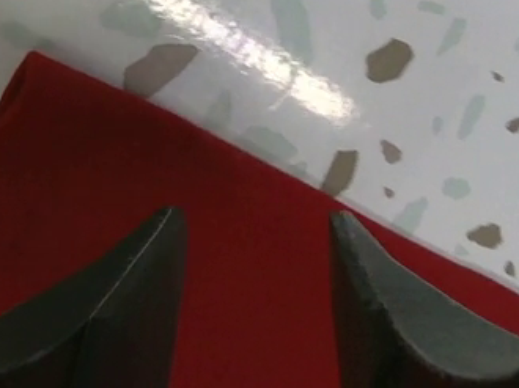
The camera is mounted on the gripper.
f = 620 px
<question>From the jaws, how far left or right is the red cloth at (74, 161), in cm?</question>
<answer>From here, 5.1 cm to the left.</answer>
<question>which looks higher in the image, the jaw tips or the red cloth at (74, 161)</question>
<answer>The red cloth at (74, 161) is higher in the image.</answer>
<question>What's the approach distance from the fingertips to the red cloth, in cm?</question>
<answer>I'd say 2.4 cm.</answer>
